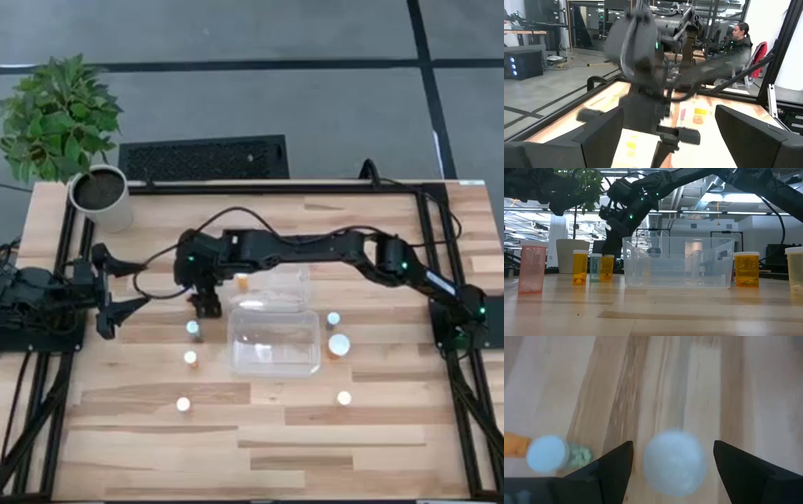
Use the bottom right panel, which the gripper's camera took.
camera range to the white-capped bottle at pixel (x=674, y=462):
4 in.
